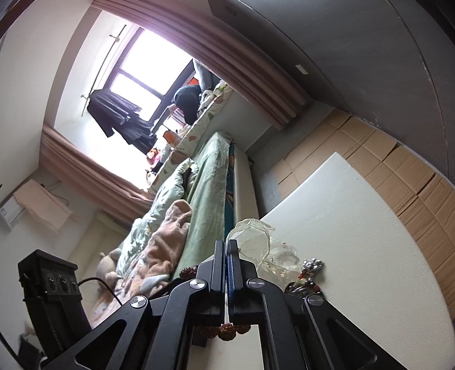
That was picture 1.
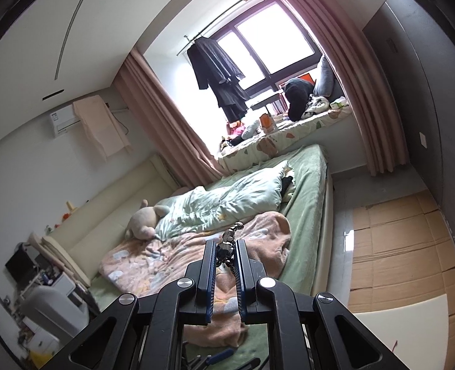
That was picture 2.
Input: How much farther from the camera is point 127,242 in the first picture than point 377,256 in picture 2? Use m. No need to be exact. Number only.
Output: 0.8
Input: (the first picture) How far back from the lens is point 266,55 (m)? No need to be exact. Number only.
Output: 1.3
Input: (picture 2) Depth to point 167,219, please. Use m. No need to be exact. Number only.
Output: 1.5
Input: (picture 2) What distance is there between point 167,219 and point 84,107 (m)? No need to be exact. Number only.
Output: 1.8
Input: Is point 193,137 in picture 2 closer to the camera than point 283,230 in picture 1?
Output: No
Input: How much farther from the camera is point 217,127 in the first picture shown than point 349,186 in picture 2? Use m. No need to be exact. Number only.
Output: 0.3
